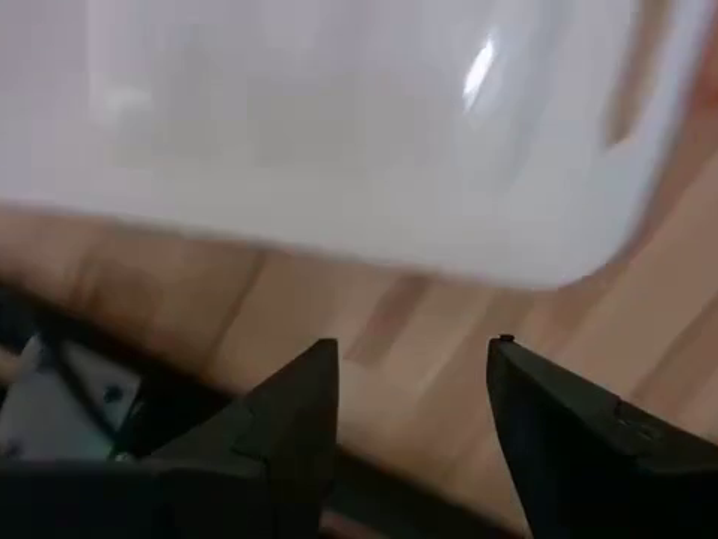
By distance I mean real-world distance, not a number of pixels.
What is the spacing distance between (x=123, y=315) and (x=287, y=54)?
140 millimetres

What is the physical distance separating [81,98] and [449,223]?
0.527 feet

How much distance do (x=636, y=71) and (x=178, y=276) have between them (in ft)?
0.692

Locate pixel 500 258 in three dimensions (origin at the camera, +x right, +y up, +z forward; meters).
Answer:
(0.063, 0.005, 0.214)

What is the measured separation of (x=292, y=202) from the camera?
209 mm

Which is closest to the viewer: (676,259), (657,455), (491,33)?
(657,455)

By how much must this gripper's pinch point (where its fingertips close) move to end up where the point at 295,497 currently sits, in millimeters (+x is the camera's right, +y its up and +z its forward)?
(-22, -13, -39)

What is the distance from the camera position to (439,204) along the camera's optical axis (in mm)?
207

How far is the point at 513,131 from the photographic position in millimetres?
197

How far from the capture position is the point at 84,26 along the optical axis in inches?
7.48

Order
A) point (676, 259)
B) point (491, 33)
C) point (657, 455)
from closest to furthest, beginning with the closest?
1. point (657, 455)
2. point (491, 33)
3. point (676, 259)

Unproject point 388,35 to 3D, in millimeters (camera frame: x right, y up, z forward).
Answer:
(11, 90, 187)

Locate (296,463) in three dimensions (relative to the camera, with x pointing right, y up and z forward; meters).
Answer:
(-0.009, -0.028, 0.070)

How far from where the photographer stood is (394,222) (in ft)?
0.691

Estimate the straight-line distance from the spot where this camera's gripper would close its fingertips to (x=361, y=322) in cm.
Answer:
11.9

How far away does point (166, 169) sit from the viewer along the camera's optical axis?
207 mm

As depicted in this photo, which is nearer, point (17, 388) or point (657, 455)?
point (657, 455)

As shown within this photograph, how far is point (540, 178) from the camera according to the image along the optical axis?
0.202m

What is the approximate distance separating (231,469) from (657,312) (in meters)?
0.226

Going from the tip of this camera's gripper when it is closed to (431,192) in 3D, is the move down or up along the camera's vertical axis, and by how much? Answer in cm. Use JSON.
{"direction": "up", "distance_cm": 5.3}

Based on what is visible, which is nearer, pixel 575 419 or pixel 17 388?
pixel 575 419

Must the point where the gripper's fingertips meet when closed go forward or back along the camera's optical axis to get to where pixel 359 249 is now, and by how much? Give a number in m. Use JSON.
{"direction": "forward", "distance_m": 0.106}

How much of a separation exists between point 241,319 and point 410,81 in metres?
0.129

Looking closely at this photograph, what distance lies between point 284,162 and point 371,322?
0.082 metres

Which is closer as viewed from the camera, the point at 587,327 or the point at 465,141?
the point at 465,141

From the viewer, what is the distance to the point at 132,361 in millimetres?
223

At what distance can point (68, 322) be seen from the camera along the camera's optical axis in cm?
22.3
